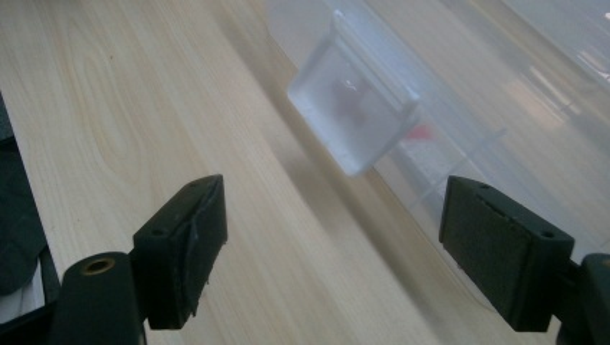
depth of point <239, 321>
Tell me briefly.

The range from the camera to point <239, 321> is 0.186 m.

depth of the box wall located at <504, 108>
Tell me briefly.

The range from the camera to the box wall located at <504, 108> is 0.253 m.

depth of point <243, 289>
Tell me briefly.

The range from the camera to point <243, 289> is 0.193 m.

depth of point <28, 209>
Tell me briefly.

The range from the camera to point <28, 209> is 0.281 m.

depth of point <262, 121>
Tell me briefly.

The range from the camera to point <262, 121> is 0.241 m.

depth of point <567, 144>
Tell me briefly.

The range from the camera to point <567, 144> is 0.243 m.

